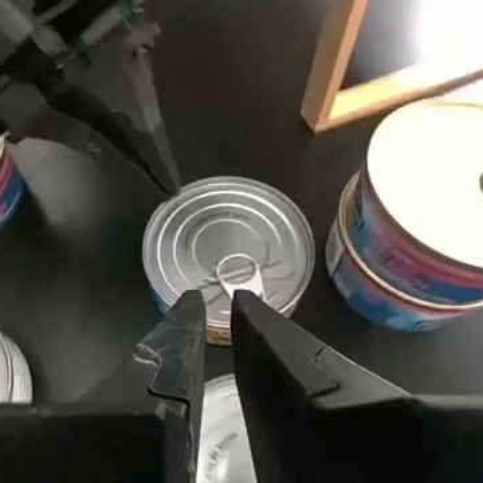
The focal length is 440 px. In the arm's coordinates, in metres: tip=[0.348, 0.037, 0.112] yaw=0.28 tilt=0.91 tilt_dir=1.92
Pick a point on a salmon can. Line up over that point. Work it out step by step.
Salmon can: at (479, 207)
Spot straight below the gripper: (230, 391)
Gap right in the image ≈ 0.103 m
Gap up in the image ≈ 0.060 m
Image right, in the arm's axes = (cos(yaw), sin(yaw)) = (cos(0.28), sin(0.28)) = (0.961, 0.276)
Image up, in the arm's axes = (-sin(yaw), cos(yaw)) = (-0.276, 0.961)
Move = gap right · image right + gap up · image up = 0.103 · (0.961, 0.276) + 0.060 · (-0.276, 0.961) = (0.082, 0.086) m
Goal = tip + move = (0.348, 0.037) + (0.082, 0.086) = (0.430, 0.123) m
Distance to move = √(0.082² + 0.086²) = 0.119 m
Lined up already (within 0.02 m)? 0.119 ≥ 0.02, so no
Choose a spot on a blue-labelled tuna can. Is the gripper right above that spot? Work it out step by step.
Blue-labelled tuna can: at (393, 309)
Spot straight below the gripper: (230, 391)
Gap right in the image ≈ 0.079 m
Gap up in the image ≈ 0.038 m
Image right, in the arm's axes = (cos(yaw), sin(yaw)) = (cos(0.28), sin(0.28)) = (0.961, 0.276)
Image up, in the arm's axes = (-sin(yaw), cos(yaw)) = (-0.276, 0.961)
Move = gap right · image right + gap up · image up = 0.079 · (0.961, 0.276) + 0.038 · (-0.276, 0.961) = (0.065, 0.058) m
Goal = tip + move = (0.348, 0.037) + (0.065, 0.058) = (0.413, 0.095) m
Distance to move = √(0.065² + 0.058²) = 0.087 m
Lined up (within 0.02 m)? 0.087 ≥ 0.02, so no
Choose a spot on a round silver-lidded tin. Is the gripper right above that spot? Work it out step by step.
Round silver-lidded tin: at (230, 216)
Spot straight below the gripper: (230, 391)
Gap right in the image ≈ 0.004 m
Gap up in the image ≈ 0.088 m
Image right, in the arm's axes = (cos(yaw), sin(yaw)) = (cos(0.28), sin(0.28)) = (0.961, 0.276)
Image up, in the arm's axes = (-sin(yaw), cos(yaw)) = (-0.276, 0.961)
Move = gap right · image right + gap up · image up = 0.004 · (0.961, 0.276) + 0.088 · (-0.276, 0.961) = (-0.020, 0.086) m
Goal = tip + move = (0.348, 0.037) + (-0.020, 0.086) = (0.328, 0.123) m
Distance to move = √((-0.020)² + 0.086²) = 0.088 m
Lined up (within 0.02 m)? 0.088 ≥ 0.02, so no
